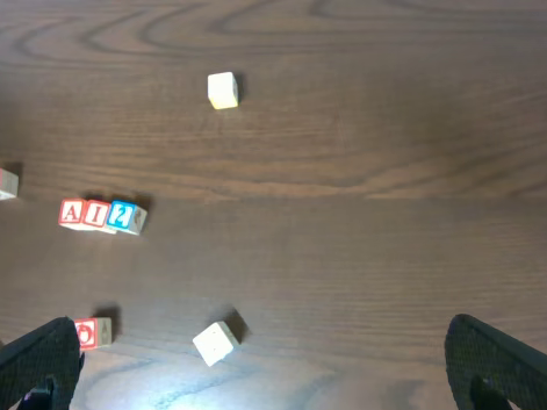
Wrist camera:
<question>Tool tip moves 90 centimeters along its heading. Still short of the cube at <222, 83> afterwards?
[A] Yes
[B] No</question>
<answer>[B] No</answer>
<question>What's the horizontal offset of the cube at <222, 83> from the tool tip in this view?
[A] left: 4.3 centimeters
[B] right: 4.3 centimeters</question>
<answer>[A] left: 4.3 centimeters</answer>
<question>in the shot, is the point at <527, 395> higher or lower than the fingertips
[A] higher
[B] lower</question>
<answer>[B] lower</answer>
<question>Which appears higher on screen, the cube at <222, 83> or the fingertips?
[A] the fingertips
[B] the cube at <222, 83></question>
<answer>[B] the cube at <222, 83></answer>
